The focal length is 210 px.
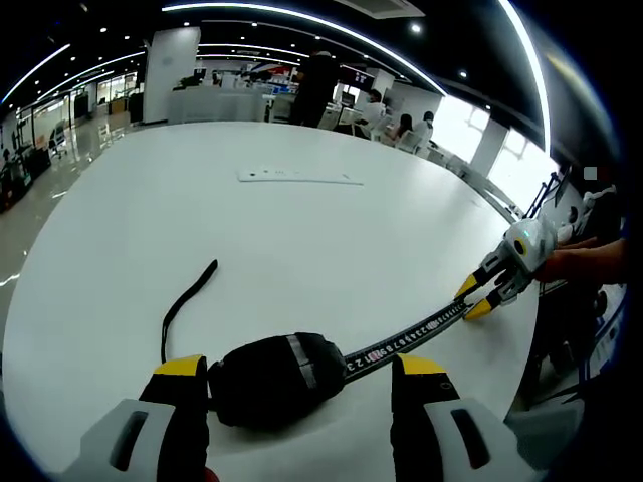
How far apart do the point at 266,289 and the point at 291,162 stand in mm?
390

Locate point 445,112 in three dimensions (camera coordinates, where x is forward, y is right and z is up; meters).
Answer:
(4.040, 3.794, 3.988)

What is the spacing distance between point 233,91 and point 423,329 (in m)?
1.093

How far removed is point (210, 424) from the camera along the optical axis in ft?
0.390

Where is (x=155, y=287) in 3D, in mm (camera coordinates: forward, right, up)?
(189, -171, -36)

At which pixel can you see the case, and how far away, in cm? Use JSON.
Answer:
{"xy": [276, 378], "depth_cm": 8.6}

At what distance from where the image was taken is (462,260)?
39.4 cm

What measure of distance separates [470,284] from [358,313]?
20.0 cm

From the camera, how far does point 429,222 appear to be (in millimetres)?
471

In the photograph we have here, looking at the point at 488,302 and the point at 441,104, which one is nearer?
the point at 488,302

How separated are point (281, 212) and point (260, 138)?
0.442 meters

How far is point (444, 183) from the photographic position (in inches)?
35.99

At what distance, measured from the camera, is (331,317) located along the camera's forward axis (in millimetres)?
223

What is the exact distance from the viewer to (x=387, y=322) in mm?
235

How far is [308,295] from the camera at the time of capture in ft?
0.780

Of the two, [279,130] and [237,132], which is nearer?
[237,132]

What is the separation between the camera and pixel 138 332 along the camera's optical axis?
14.9cm

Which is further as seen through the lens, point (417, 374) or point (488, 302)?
point (488, 302)
